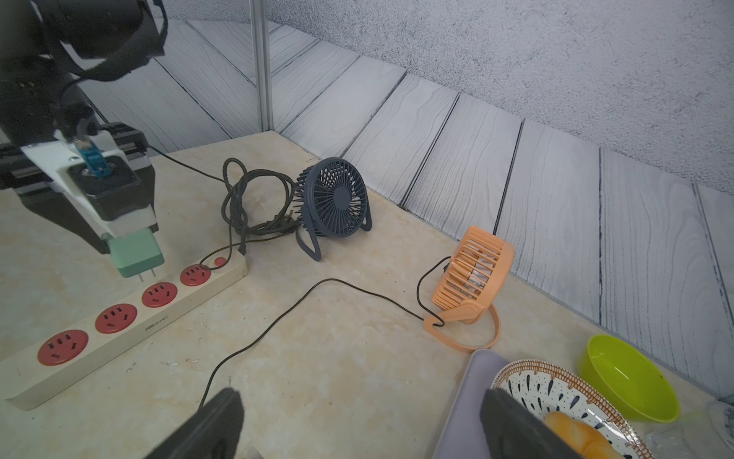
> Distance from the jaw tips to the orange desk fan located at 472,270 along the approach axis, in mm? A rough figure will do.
About 227 millimetres
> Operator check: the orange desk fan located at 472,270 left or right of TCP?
Right
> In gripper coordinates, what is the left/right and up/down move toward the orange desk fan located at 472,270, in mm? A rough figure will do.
Right by 140 millimetres; down by 91 millimetres
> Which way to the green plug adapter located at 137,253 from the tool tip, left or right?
Left
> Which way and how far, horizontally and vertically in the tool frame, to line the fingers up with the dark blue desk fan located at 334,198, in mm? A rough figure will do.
Left by 52 millimetres; down by 38 millimetres
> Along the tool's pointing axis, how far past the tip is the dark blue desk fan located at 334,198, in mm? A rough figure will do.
About 349 millimetres
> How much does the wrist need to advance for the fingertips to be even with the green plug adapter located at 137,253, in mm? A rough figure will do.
About 186 millimetres
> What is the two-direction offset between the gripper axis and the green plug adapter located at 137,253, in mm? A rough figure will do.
Left by 252 millimetres; down by 46 millimetres
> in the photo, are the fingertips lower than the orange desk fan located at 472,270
Yes
